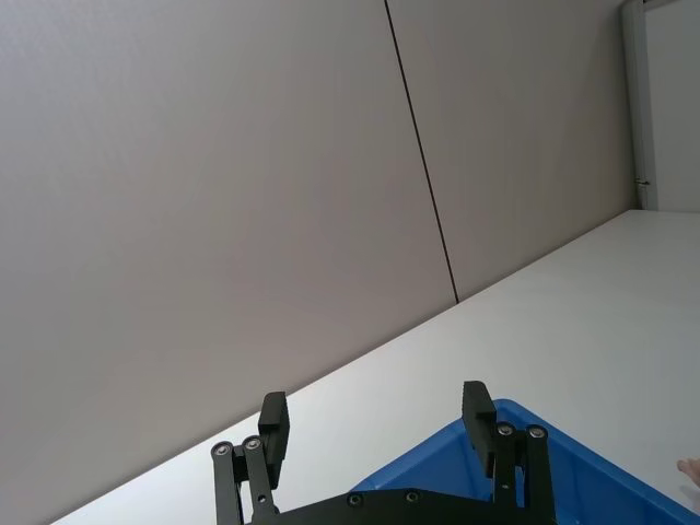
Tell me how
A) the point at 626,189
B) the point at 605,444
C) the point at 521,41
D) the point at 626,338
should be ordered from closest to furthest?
1. the point at 605,444
2. the point at 626,338
3. the point at 521,41
4. the point at 626,189

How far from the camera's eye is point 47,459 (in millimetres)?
437

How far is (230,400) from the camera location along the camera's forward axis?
520 millimetres

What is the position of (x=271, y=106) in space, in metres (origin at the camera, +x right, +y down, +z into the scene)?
(-0.092, -0.171, 0.492)

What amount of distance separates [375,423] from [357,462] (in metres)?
0.05

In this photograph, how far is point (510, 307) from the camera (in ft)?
1.99

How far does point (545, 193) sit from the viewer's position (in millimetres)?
715

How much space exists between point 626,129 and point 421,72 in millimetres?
458

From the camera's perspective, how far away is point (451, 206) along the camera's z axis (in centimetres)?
63.0

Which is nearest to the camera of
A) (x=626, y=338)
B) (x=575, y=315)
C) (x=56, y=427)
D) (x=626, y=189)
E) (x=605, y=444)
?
(x=605, y=444)

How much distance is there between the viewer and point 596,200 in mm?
777

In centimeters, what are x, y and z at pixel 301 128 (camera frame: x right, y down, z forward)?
(-6.0, -15.2, 51.2)

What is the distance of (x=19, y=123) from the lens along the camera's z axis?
39.0cm

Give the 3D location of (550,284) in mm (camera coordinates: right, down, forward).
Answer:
(295, 43, 637)

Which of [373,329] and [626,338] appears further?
[373,329]

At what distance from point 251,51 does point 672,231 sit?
2.282 ft

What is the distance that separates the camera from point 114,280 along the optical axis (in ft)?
1.45

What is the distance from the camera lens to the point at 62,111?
40.4 centimetres

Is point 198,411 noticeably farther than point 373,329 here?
No

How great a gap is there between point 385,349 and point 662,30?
66.4cm

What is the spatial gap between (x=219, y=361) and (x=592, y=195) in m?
0.69

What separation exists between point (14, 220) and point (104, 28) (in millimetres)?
201
